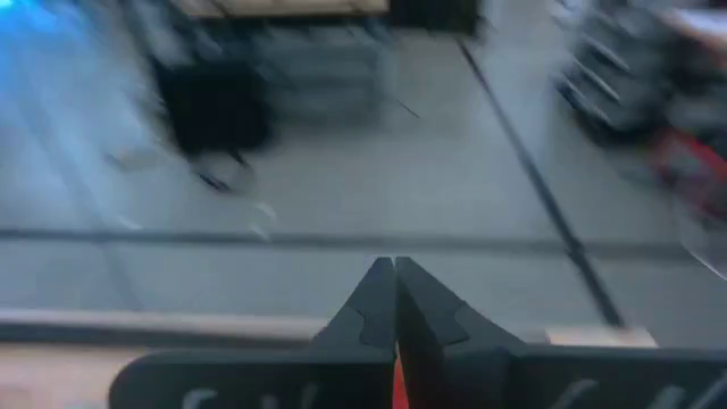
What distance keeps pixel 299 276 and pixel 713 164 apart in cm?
200.1

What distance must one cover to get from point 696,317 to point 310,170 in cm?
188.8

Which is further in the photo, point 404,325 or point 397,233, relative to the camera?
point 397,233

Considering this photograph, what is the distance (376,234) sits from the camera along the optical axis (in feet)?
5.813

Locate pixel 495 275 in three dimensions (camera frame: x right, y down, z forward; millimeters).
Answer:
(585, 296, 1581)

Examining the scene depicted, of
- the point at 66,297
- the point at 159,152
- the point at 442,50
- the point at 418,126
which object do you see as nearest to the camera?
the point at 66,297

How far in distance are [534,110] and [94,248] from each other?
2927 mm

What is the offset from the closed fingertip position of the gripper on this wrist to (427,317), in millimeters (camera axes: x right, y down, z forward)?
(2, 3, -39)

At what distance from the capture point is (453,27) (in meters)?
3.191

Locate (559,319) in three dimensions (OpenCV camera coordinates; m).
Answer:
(0.764, 0.433, 1.399)

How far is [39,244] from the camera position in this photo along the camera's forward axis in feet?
5.632

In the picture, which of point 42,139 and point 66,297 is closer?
point 66,297

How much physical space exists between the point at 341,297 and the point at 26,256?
1460 mm

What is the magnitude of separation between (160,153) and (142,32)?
0.780m

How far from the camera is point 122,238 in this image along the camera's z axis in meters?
1.754

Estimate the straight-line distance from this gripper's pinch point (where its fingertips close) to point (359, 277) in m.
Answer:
1.481

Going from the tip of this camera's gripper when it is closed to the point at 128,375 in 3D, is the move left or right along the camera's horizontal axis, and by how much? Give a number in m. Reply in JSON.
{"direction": "left", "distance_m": 0.032}

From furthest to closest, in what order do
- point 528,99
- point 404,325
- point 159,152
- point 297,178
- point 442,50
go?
1. point 442,50
2. point 528,99
3. point 159,152
4. point 297,178
5. point 404,325

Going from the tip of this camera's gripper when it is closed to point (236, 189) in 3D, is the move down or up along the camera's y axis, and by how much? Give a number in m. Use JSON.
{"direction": "up", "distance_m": 0.116}

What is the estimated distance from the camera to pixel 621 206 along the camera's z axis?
192.3 cm

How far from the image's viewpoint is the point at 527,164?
2.212 m

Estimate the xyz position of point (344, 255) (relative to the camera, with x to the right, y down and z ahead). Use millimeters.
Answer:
(-70, 219, 1674)

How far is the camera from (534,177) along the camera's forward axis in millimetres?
2108

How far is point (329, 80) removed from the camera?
219.8cm

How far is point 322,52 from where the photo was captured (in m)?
2.094

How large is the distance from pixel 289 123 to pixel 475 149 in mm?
1290

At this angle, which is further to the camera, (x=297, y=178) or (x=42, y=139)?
(x=42, y=139)
